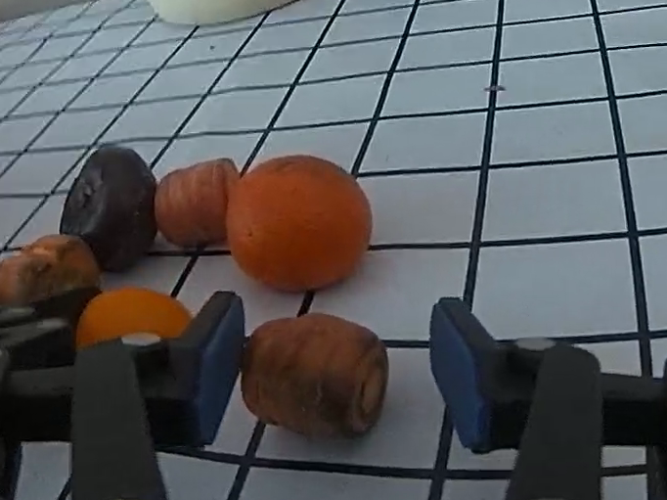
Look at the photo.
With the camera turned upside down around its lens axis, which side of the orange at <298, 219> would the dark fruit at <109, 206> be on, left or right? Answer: right
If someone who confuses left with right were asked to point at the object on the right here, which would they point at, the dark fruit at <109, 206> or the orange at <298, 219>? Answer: the dark fruit
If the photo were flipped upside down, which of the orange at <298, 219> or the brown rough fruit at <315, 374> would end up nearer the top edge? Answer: the brown rough fruit
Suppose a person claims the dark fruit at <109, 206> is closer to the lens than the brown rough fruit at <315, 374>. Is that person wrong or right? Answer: wrong
